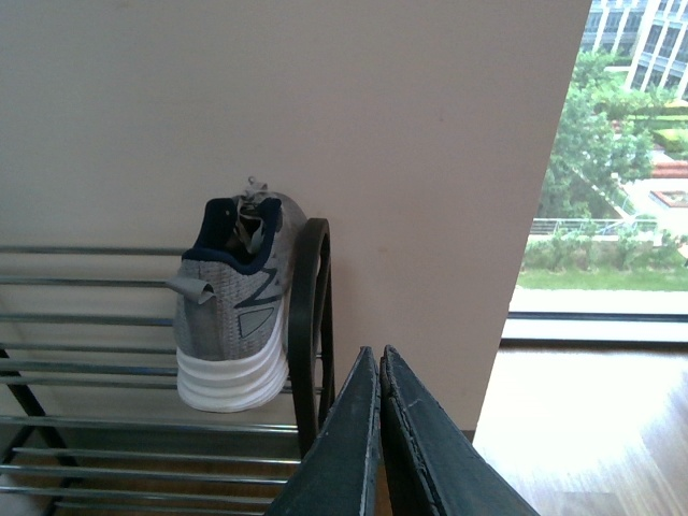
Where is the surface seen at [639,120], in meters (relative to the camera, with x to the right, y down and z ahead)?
(0.633, -0.306, 0.911)

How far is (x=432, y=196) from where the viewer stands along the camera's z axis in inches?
19.56

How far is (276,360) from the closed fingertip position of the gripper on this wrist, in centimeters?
20.2

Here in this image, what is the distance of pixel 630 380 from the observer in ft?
3.551

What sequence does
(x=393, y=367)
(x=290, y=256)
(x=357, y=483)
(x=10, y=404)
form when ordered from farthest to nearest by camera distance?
(x=10, y=404) → (x=290, y=256) → (x=393, y=367) → (x=357, y=483)

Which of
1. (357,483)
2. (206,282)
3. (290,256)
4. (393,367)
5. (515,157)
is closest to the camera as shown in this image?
(357,483)

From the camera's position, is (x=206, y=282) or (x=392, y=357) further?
(x=206, y=282)

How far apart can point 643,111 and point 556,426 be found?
2.325 feet

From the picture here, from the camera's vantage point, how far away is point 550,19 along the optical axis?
1.309 feet

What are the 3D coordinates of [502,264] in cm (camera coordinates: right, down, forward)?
(20.1, 0.2, 54.2)

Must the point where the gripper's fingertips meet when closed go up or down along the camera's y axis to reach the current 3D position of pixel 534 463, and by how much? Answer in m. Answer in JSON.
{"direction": "down", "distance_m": 0.386}

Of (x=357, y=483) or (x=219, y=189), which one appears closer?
(x=357, y=483)

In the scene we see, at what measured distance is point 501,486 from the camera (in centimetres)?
6.1

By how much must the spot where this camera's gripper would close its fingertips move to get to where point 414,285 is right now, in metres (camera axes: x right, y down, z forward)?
(0.083, 0.006, 0.458)

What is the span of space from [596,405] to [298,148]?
0.959 meters

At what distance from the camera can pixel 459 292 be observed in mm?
564

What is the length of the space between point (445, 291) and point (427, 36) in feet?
0.998

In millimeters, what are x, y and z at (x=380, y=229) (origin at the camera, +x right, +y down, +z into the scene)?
(43, -41, 519)

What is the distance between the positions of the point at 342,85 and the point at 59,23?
28.3 centimetres

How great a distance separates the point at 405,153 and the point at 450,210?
0.089m

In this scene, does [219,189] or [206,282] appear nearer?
[206,282]

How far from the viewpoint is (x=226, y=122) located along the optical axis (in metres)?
0.460

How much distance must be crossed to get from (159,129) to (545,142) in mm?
421

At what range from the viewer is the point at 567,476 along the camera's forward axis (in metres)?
0.835

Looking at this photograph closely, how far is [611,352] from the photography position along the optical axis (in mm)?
1173

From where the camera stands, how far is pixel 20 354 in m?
0.649

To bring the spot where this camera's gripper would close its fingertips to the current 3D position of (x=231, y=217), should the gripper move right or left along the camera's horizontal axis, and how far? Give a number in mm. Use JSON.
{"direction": "left", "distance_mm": 95}
